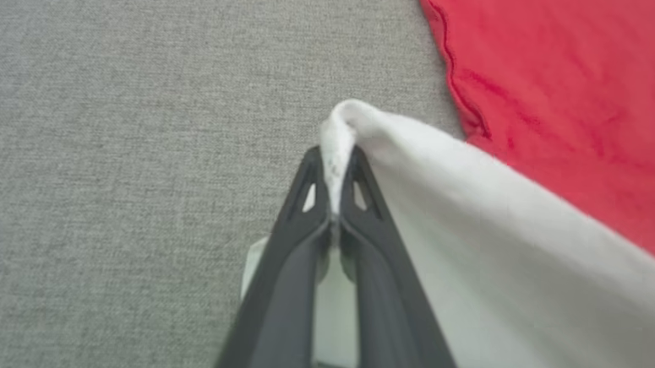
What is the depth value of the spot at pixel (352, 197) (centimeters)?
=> About 8.6cm from the camera.
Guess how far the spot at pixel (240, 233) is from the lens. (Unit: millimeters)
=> Approximately 136mm.
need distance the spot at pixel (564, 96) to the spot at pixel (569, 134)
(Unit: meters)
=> approx 0.022m
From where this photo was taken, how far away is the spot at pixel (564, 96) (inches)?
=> It's 6.8in away.
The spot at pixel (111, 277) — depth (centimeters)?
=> Somewhere near 12.6cm.
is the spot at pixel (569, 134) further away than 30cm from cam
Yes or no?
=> no
